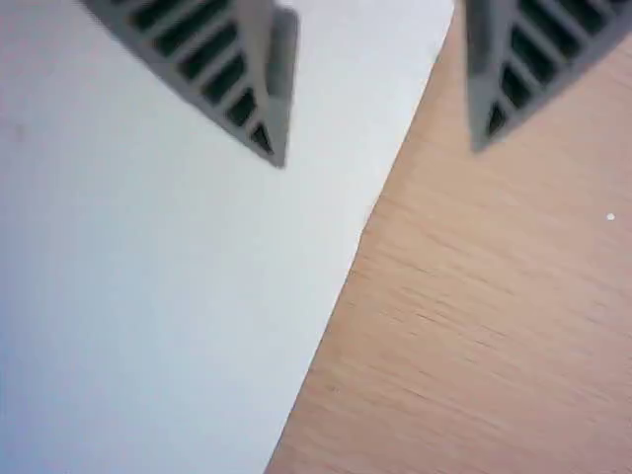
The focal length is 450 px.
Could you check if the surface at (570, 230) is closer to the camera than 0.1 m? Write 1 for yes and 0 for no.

0

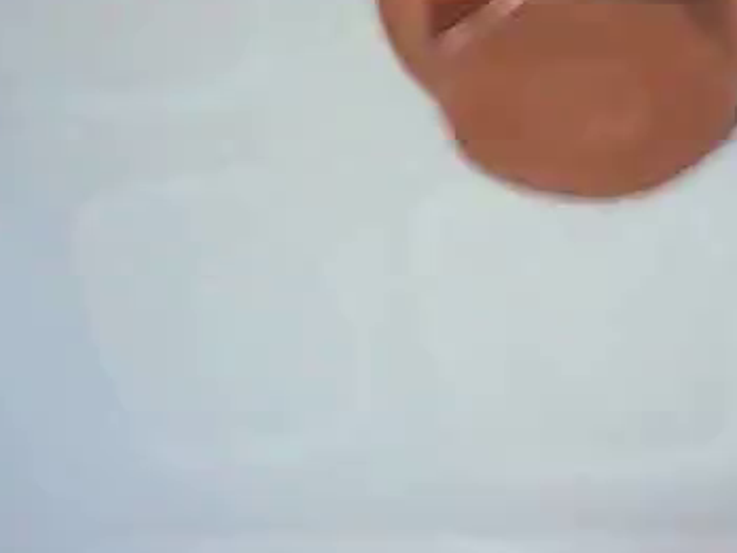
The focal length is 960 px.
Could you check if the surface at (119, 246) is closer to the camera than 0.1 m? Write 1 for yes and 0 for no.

0

